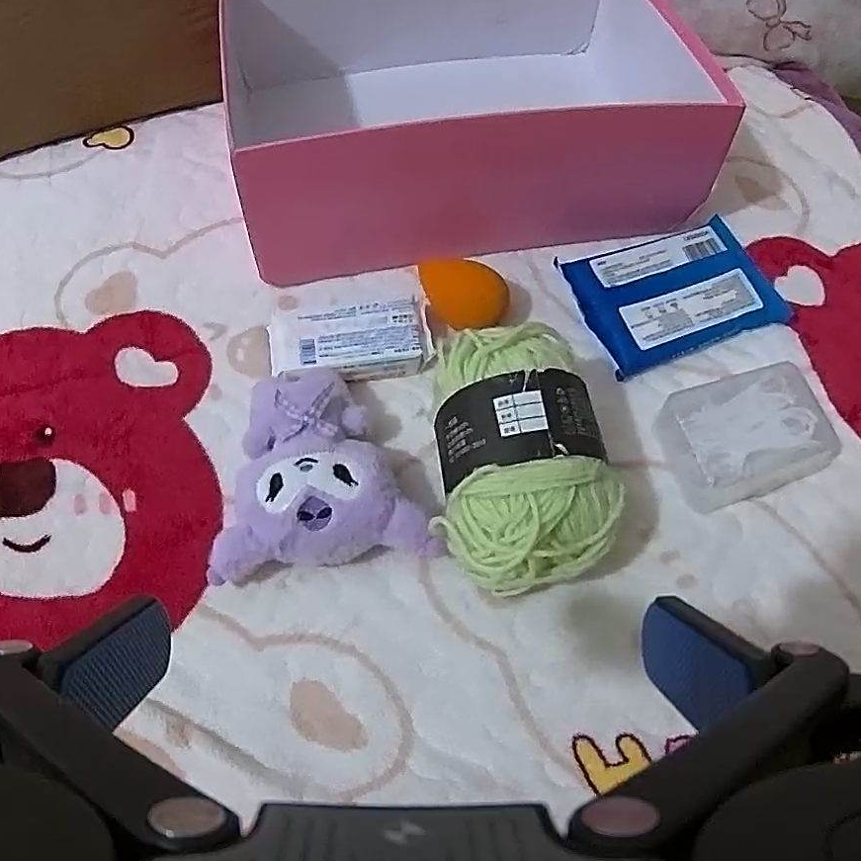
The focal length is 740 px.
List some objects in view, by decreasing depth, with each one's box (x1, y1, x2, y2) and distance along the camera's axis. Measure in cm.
1. blue wipes package: [557, 216, 792, 380], 40.0 cm
2. white tissue pack: [268, 298, 430, 380], 38.6 cm
3. orange egg-shaped object: [417, 260, 510, 330], 38.6 cm
4. clear plastic box: [655, 363, 841, 513], 34.3 cm
5. purple plush toy: [209, 372, 445, 585], 32.6 cm
6. green yarn skein: [432, 322, 625, 596], 28.7 cm

